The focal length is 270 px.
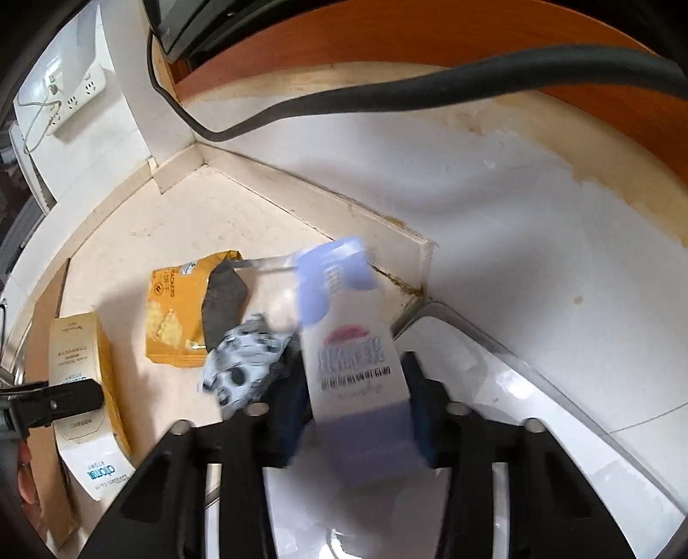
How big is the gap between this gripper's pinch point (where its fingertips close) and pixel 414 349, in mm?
32

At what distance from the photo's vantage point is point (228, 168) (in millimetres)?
271

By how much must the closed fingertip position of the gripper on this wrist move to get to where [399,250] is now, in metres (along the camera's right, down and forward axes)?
(0.025, -0.055, 0.006)

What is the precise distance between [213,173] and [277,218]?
0.621ft

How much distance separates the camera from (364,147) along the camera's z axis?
109 millimetres

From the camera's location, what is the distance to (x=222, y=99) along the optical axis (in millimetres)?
163

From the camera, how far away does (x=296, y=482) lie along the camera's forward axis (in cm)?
9.8

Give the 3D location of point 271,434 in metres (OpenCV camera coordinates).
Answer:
(-0.024, 0.045, 0.069)

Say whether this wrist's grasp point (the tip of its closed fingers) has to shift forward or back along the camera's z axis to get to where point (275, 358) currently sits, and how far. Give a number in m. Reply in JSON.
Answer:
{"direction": "back", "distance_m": 0.023}

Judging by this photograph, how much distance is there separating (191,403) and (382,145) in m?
0.17

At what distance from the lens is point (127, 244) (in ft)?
0.84

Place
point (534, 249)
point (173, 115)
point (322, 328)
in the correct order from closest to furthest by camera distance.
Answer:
point (534, 249) < point (322, 328) < point (173, 115)

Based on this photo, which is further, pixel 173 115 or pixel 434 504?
pixel 173 115

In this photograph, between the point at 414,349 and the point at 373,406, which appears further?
the point at 414,349

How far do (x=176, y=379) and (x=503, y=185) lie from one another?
196 mm

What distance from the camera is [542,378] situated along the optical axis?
0.10 meters

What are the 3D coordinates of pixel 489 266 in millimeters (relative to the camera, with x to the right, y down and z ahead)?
(59, -8, 100)

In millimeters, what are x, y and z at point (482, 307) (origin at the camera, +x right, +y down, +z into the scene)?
(65, 10, 117)

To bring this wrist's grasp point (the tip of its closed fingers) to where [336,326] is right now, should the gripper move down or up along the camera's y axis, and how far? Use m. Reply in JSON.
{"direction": "up", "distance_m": 0.021}

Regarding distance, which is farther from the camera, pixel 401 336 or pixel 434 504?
pixel 401 336

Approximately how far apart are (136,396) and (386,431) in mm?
170

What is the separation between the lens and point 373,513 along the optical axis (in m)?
0.09

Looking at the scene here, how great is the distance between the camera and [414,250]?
126mm

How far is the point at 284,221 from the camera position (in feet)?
0.68

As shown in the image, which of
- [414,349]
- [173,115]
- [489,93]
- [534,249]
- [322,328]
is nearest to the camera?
[489,93]

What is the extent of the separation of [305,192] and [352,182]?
2.06 inches

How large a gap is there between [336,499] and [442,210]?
13.5 centimetres
